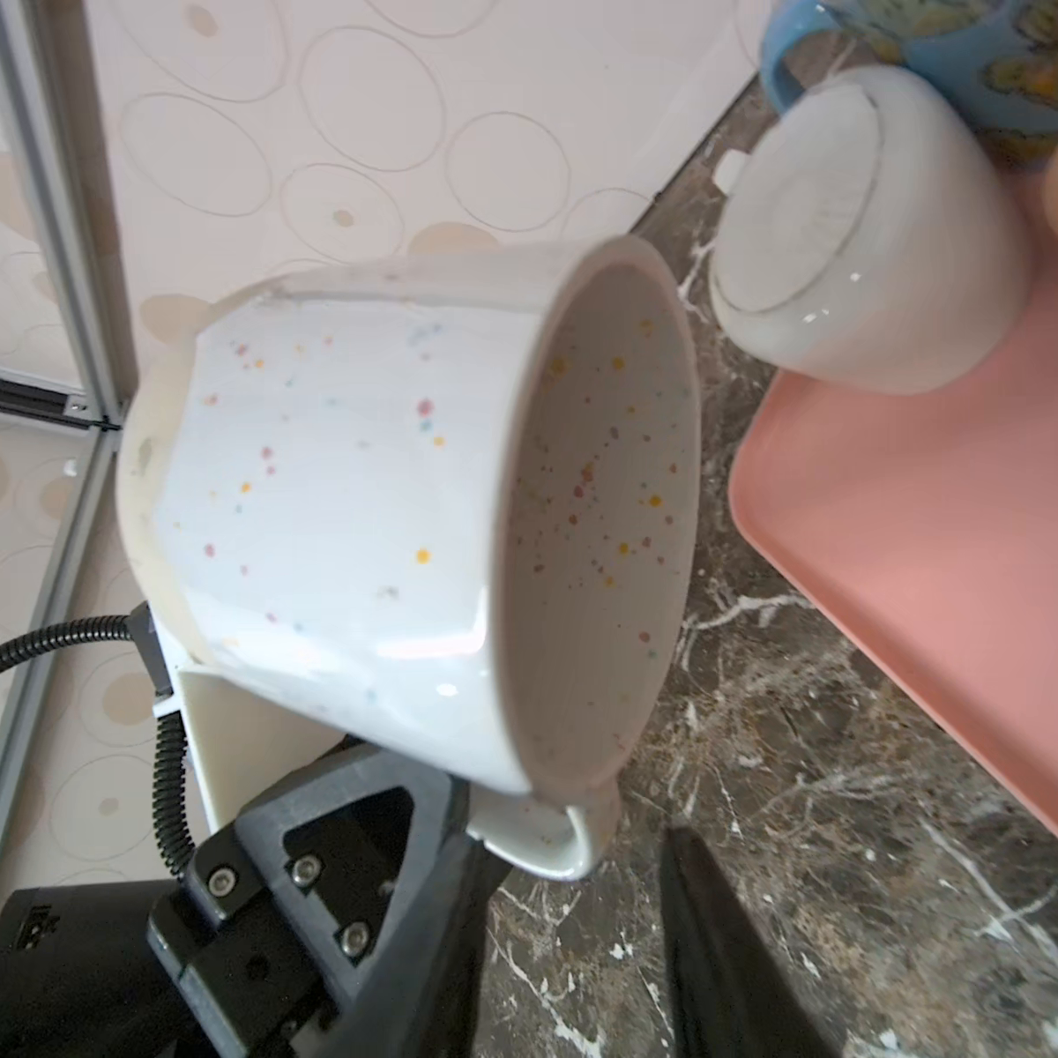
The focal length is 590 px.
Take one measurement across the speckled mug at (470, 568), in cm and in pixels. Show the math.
Actual size ≈ 11.0 cm
Opposite edges: (147, 597), (692, 549)
Apparent size = √((692 − 147)² + (597 − 549)²) = 547 px
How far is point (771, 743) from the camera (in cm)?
28.8
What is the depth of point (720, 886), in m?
0.08
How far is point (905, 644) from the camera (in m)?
0.24
